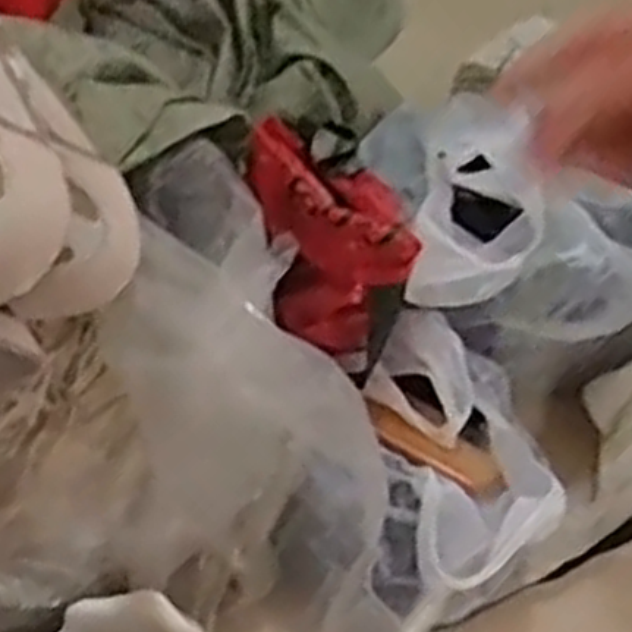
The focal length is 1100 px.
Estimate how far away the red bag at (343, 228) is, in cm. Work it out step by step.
Edge pixels: (245, 151), (419, 253)
Physical size ≈ 15.0 cm
Apparent size = √((419 − 245)² + (253 − 151)²) = 202 px
Depth = focal length × physical size / apparent size = 1100 × 15.0 / 202 = 81.7 cm
